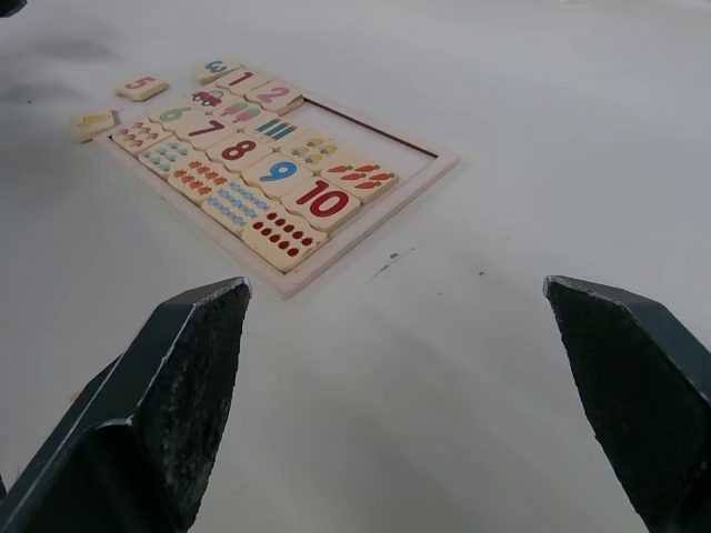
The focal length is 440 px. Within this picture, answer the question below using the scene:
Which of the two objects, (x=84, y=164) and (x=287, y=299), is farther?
(x=84, y=164)

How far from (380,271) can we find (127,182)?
0.536ft

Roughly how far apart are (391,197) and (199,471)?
0.17m

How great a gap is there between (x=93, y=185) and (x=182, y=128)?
2.55 inches

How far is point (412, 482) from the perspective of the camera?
0.13 metres

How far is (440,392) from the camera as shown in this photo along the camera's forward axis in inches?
5.89

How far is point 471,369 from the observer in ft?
0.51

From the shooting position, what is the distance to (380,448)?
13.9 cm

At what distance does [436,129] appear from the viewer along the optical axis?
0.850 ft

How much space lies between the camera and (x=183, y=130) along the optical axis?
27.7 centimetres

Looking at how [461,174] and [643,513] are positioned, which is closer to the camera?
[643,513]

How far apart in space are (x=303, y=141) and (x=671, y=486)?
0.768ft

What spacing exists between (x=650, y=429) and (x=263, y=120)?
262 millimetres

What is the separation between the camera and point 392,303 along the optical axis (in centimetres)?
17.7

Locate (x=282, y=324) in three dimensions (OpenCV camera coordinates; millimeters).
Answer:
(-29, 24, 175)

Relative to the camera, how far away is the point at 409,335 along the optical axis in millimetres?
166

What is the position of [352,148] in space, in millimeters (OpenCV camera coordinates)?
(-1, -68, 251)

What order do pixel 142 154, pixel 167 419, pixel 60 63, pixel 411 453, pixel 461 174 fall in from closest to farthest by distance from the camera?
1. pixel 167 419
2. pixel 411 453
3. pixel 461 174
4. pixel 142 154
5. pixel 60 63

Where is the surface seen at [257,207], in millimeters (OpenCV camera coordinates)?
(-49, -29, 220)

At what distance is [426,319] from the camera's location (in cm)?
17.1

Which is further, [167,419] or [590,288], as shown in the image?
[590,288]

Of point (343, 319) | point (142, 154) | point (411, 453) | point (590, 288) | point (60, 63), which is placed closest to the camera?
point (590, 288)

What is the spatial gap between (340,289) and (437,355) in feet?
0.16
